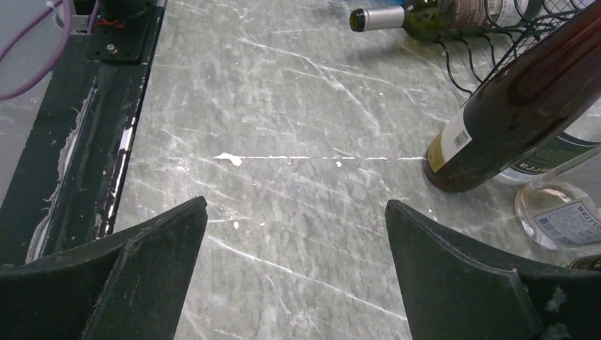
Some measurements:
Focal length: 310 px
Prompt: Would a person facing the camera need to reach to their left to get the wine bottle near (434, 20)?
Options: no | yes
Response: yes

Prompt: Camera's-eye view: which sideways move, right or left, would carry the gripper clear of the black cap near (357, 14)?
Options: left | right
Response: left

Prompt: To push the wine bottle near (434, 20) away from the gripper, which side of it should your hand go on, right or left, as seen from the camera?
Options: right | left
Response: left

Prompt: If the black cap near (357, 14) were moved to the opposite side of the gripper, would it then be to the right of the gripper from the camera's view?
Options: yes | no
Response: no

